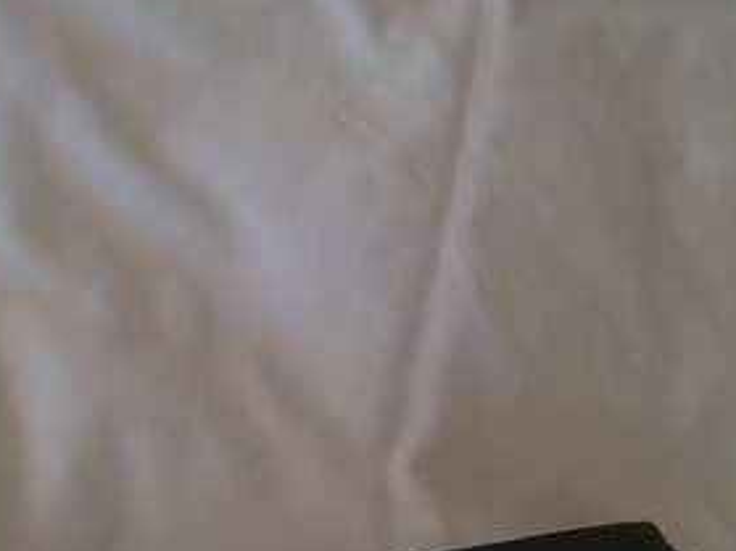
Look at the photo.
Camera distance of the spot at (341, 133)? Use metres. The spot at (341, 133) sits about 0.342 metres away.
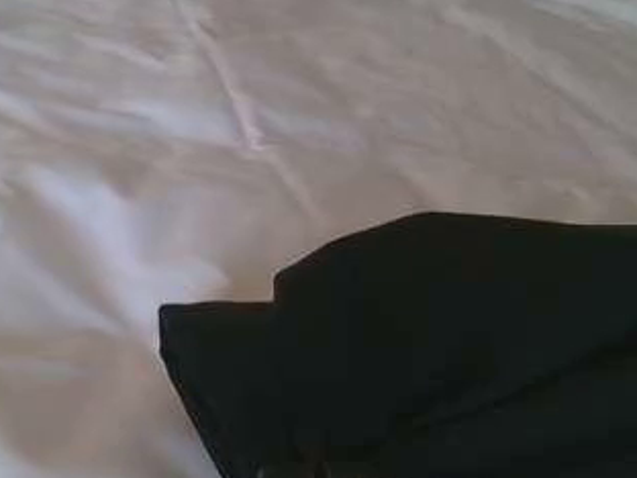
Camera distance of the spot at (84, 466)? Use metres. The spot at (84, 466) sits about 0.247 metres away.
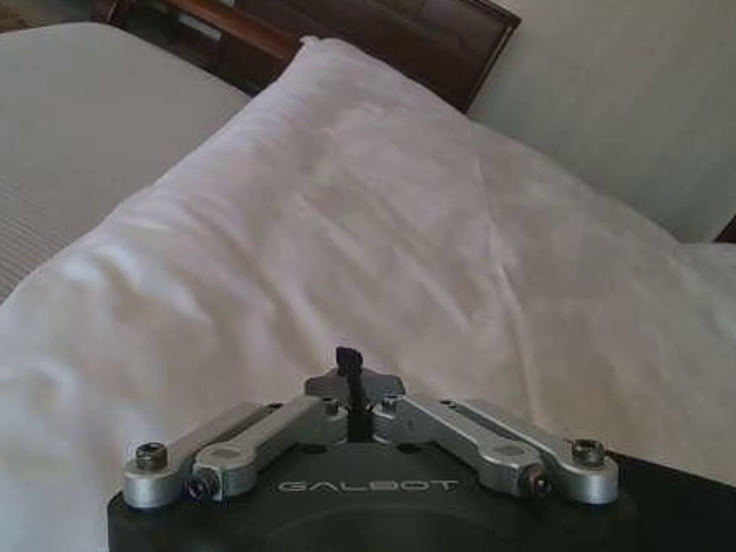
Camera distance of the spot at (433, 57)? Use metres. The spot at (433, 57) sits about 2.863 metres away.
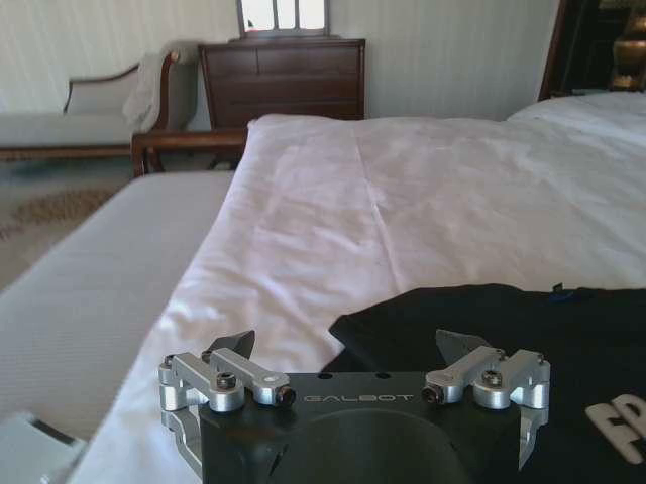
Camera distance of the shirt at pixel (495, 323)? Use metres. The shirt at pixel (495, 323) sits about 0.424 metres away.
